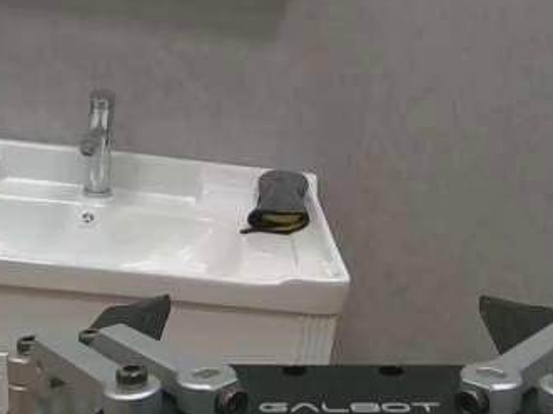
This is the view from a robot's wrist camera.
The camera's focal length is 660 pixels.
true distance the point at 381,318 to the dark folded towel located at 281,201	31 centimetres
the dark folded towel located at 281,201 depth value	102 centimetres
range to the point at 500,64	105 centimetres
the point at 431,97 distance from viewpoint	106 centimetres
measured depth of the point at 314,282	80 centimetres
distance the point at 421,74 to the point at 500,64	13 centimetres
range to the point at 355,339	117 centimetres
the point at 314,282–the point at 355,339 distance	41 centimetres
